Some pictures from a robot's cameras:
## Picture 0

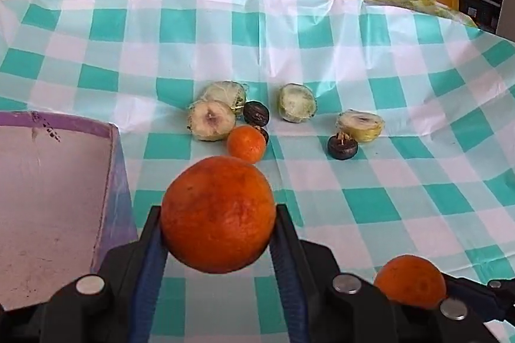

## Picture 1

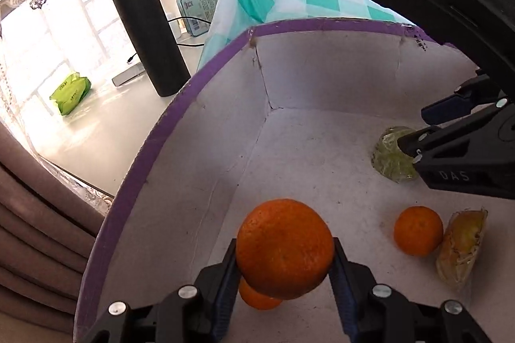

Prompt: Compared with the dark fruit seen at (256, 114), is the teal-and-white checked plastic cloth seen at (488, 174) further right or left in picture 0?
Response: Right

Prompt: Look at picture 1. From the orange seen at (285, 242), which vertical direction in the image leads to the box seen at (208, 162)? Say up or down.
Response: Up

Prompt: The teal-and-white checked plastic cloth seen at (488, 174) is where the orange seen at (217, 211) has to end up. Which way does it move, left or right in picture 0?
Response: Right

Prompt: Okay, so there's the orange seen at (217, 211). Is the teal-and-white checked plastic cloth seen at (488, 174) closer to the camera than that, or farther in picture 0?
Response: Farther

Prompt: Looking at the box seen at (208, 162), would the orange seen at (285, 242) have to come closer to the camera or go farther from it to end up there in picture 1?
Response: Farther

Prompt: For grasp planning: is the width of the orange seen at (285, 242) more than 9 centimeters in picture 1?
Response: No

